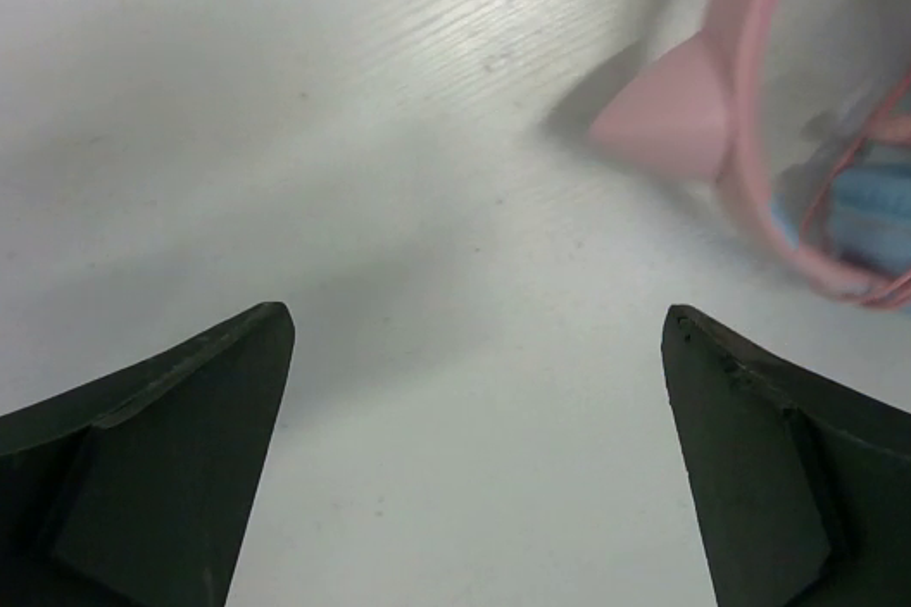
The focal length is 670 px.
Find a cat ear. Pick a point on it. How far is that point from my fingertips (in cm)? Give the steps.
Where the fingertips would meet: at (470, 310), depth ≈ 14.9 cm
Cat ear: at (677, 114), depth ≈ 21.0 cm
Ahead = object depth - fingertip depth = 21.0 - 14.9 = 6.1 cm
Right of the fingertips ≈ 6.3 cm
Down from the fingertips ≈ -5.5 cm
Total distance = √(ahead² + right² + down²) = √(6.1² + 6.3² + (-5.5)²) = 10.4 cm
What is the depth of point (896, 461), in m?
0.06
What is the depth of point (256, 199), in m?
0.24
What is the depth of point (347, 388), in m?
0.27
